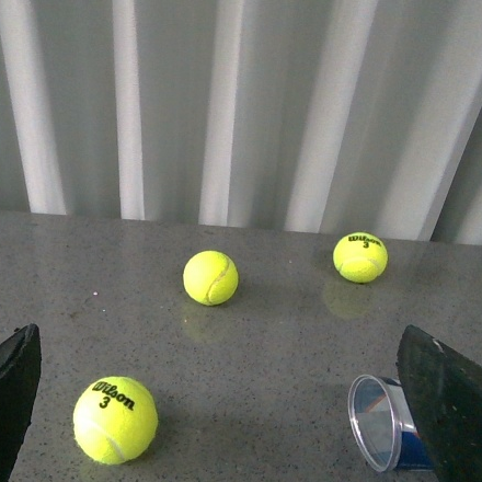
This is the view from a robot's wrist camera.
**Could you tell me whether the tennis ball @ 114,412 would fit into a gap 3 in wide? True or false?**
True

